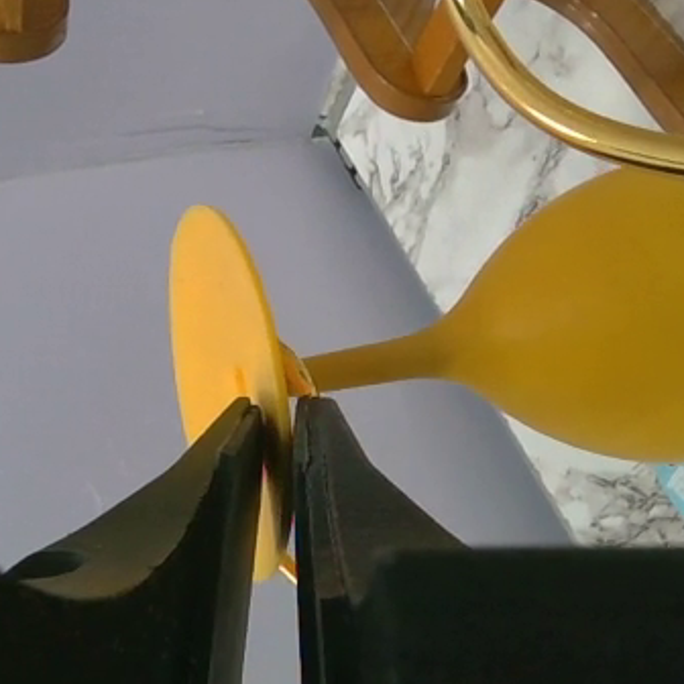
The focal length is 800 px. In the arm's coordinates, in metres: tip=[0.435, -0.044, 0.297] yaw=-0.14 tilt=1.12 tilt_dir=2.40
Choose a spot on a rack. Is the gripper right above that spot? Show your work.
Rack: at (617, 143)
Going straight down, the gripper lands at: (375, 388)
Offset right in the picture: about 0.061 m
Offset up in the picture: about 0.055 m
Picture right, in the arm's axes = (cos(yaw), sin(yaw)) = (cos(-0.14), sin(-0.14)) = (0.990, -0.140)
Picture up, in the arm's axes = (-sin(yaw), cos(yaw)) = (0.140, 0.990)
Move = offset right * picture right + offset up * picture up = 0.061 * (0.990, -0.140) + 0.055 * (0.140, 0.990) = (0.068, 0.046) m
Target = tip + move = (0.435, -0.044) + (0.068, 0.046) = (0.503, 0.002) m
Length of the move = sqrt(0.068^2 + 0.046^2) = 0.082 m
Lined up (within 0.02 m)? 0.082 >= 0.02, so no
